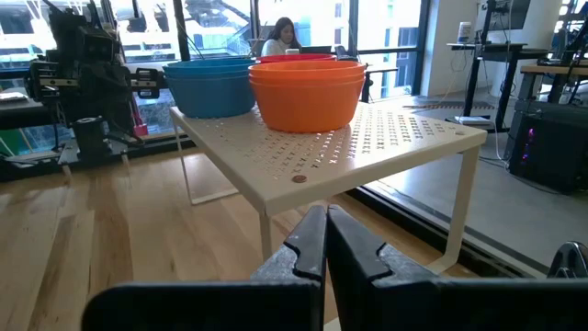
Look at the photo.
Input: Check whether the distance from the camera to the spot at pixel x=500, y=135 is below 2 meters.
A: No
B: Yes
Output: A
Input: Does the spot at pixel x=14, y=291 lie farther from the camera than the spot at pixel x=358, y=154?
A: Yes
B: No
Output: A
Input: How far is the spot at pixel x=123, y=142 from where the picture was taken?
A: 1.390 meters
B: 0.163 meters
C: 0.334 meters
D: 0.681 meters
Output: D
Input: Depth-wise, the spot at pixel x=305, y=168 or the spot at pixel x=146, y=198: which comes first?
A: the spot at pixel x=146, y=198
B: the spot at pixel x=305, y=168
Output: B
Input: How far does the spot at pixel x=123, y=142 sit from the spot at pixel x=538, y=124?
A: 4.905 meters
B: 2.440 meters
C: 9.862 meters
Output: B
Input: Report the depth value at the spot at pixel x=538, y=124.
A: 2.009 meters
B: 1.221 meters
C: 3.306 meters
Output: A
